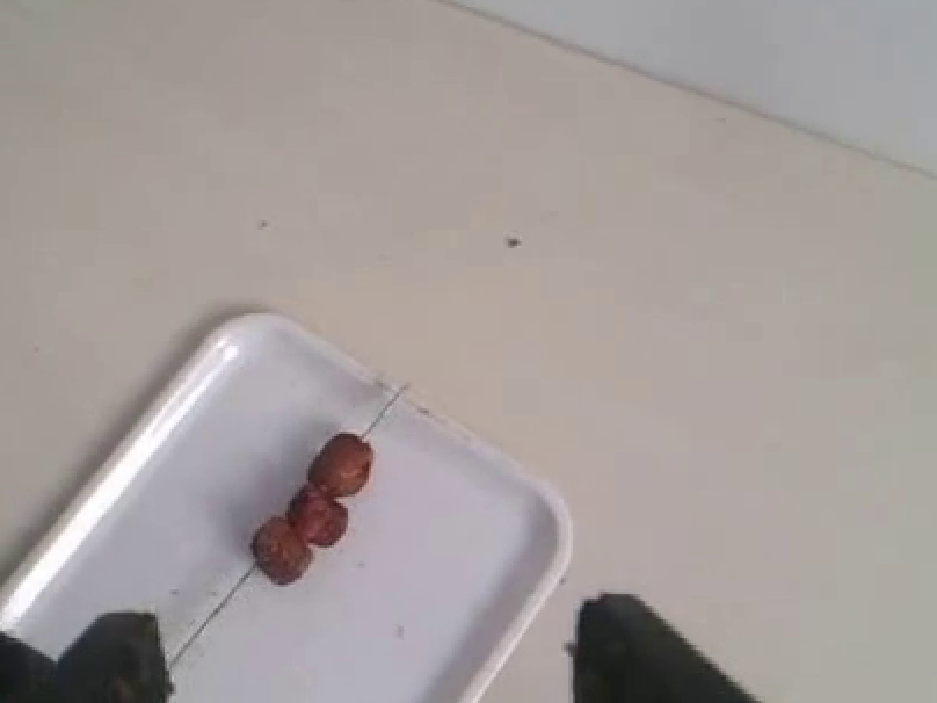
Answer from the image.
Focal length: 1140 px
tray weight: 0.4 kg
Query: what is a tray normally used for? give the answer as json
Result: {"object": "tray", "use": "holding or carrying food and other items"}
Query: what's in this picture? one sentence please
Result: three reddish-brown round pieces on a thin skewer lie on a white tray on a beige surface, with dark gripper fingers at the bottom edge.
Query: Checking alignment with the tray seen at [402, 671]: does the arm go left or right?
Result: Right.
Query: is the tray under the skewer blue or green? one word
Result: white
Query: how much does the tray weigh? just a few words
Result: 0.4 kg
